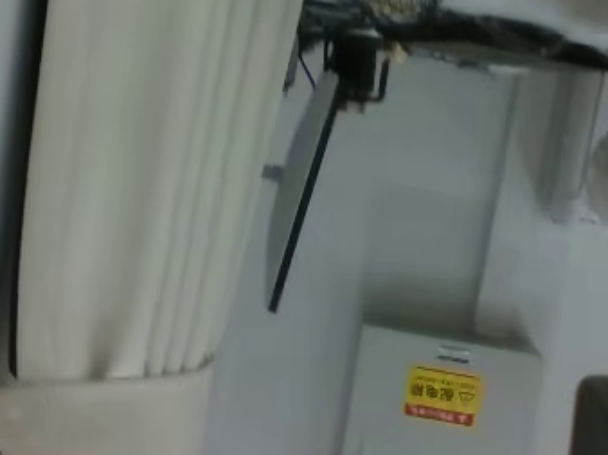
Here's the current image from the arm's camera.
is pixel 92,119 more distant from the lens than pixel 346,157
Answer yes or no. No.
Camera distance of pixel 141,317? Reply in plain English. I'd say 29.7 inches.
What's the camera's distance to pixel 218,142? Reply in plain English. It's about 30.0 inches away.
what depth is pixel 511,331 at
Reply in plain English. Looks like 120.7 inches.
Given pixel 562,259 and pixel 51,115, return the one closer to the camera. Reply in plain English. Pixel 51,115 is nearer.
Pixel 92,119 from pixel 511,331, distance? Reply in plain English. Just about 98.2 inches.
